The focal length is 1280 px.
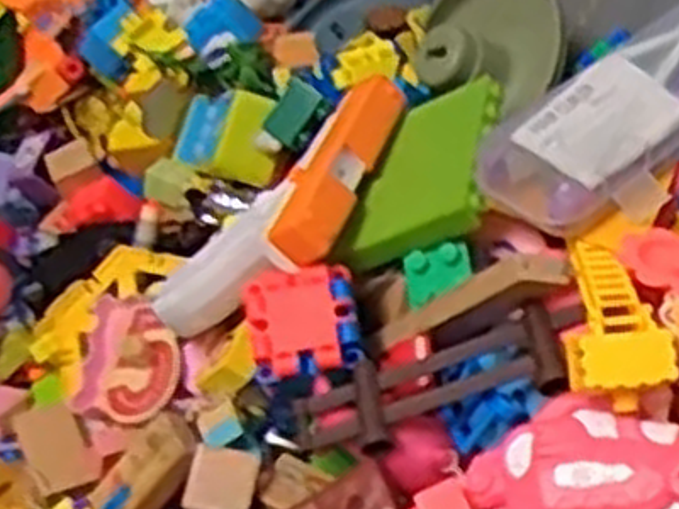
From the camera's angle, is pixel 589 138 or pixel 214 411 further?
pixel 214 411

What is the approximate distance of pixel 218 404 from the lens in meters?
0.633

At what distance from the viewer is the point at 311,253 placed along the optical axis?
1.899ft

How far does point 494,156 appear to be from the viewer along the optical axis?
1.827 ft

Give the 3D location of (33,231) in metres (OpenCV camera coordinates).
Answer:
(-0.196, -0.015, 0.841)

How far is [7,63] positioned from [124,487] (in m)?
0.528

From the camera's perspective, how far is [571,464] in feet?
1.636

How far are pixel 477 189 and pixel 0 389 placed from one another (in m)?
0.346

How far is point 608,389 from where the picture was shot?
1.638 feet

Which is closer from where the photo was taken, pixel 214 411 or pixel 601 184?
pixel 601 184

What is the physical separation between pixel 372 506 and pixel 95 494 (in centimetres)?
15.9

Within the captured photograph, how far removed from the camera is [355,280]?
0.614 metres

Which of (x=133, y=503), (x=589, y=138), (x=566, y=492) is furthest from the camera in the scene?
(x=133, y=503)

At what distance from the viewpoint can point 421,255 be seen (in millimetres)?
587

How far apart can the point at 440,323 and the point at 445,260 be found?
33 mm

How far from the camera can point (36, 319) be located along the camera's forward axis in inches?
31.32

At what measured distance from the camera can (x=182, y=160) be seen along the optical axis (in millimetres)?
792

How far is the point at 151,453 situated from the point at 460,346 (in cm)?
16.0

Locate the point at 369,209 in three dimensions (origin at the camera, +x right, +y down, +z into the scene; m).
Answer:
(0.014, -0.022, 0.609)

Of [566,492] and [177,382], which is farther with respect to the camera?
[177,382]

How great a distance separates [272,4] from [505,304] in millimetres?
406

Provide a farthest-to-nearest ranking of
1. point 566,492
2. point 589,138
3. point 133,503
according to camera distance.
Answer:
point 133,503 > point 589,138 > point 566,492

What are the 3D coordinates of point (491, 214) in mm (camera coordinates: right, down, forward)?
(69, -18, 575)
